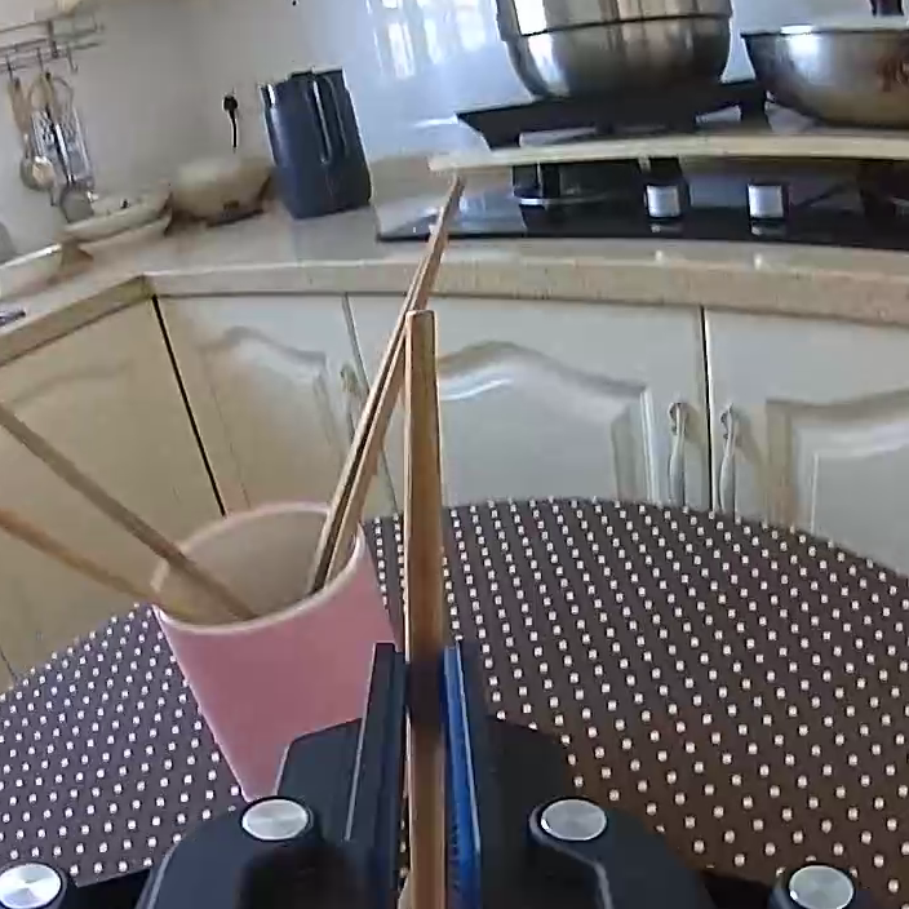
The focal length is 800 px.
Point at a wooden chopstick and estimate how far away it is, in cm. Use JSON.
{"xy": [171, 551], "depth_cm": 28.7}
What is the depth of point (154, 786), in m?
0.329
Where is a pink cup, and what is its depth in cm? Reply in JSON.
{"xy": [278, 674], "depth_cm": 25.4}
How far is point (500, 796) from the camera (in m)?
0.082
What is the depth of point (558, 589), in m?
0.409
